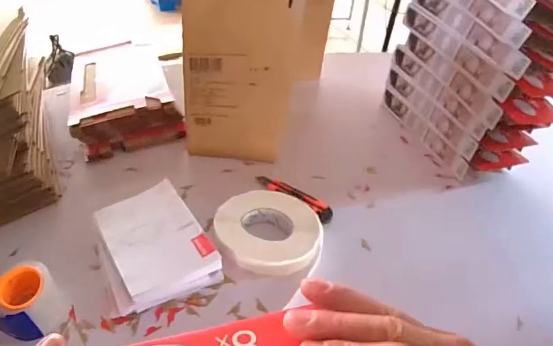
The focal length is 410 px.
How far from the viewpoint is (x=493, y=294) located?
0.614m

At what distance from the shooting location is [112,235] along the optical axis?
0.622 meters

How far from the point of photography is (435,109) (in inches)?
35.80

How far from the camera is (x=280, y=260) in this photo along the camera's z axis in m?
0.646

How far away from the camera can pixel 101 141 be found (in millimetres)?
826

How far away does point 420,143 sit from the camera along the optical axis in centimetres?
96.4

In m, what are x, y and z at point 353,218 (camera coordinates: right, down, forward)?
(0.142, 0.082, 0.746)

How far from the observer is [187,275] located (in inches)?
22.86

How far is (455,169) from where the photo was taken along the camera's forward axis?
875 mm

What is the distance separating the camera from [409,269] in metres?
0.655
